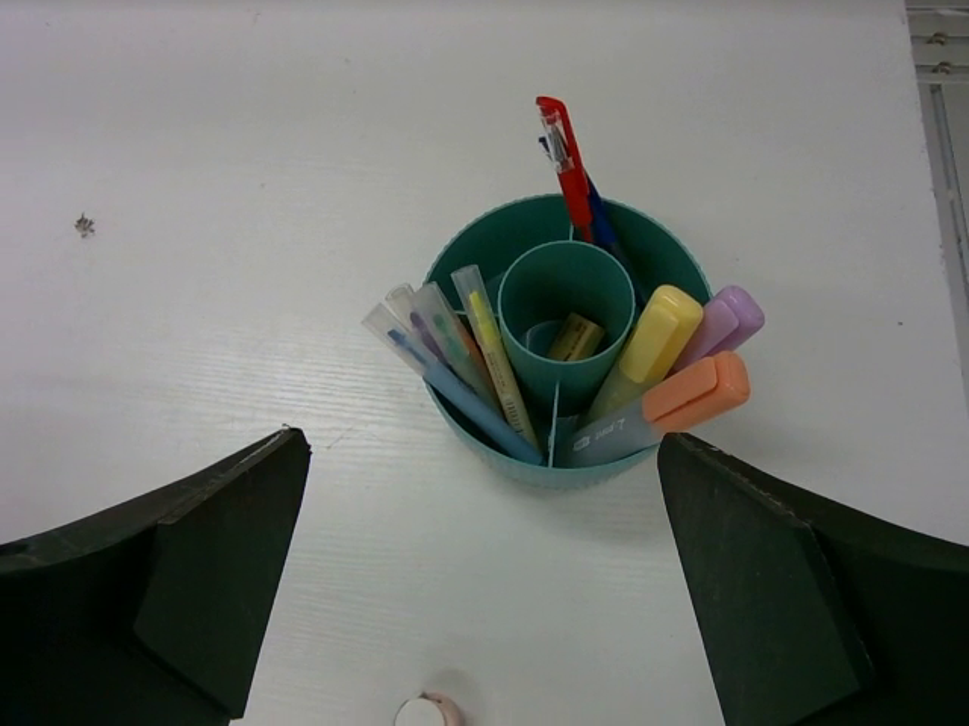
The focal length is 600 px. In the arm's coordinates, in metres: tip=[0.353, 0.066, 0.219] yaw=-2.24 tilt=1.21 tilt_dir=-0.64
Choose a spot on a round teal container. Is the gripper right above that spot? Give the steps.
Round teal container: at (530, 223)
Spot straight below the gripper: (511, 525)
Gap right in the picture: about 0.016 m
Gap up in the picture: about 0.158 m
Picture right, in the arm's axes = (cos(yaw), sin(yaw)) = (cos(-2.24), sin(-2.24)) = (-0.620, -0.784)
Picture up, in the arm's axes = (-sin(yaw), cos(yaw)) = (0.784, -0.620)
Move = gap right * picture right + gap up * picture up = 0.016 * (-0.620, -0.784) + 0.158 * (0.784, -0.620) = (0.114, -0.111) m
New position = tip + move = (0.353, 0.066) + (0.114, -0.111) = (0.467, -0.045) m
Distance to move = sqrt(0.114^2 + (-0.111)^2) = 0.159 m
Lined up (within 0.02 m)? 0.159 >= 0.02, so no
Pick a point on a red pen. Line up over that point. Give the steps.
Red pen: at (563, 150)
Spot straight below the gripper: (511, 525)
Gap right in the picture: about 0.032 m
Gap up in the picture: about 0.159 m
Picture right, in the arm's axes = (cos(yaw), sin(yaw)) = (cos(-2.24), sin(-2.24)) = (-0.620, -0.784)
Picture up, in the arm's axes = (-sin(yaw), cos(yaw)) = (0.784, -0.620)
Move = gap right * picture right + gap up * picture up = 0.032 * (-0.620, -0.784) + 0.159 * (0.784, -0.620) = (0.105, -0.124) m
New position = tip + move = (0.353, 0.066) + (0.105, -0.124) = (0.458, -0.058) m
Distance to move = sqrt(0.105^2 + (-0.124)^2) = 0.162 m
Lined up to begin with (within 0.02 m)? 0.162 >= 0.02, so no
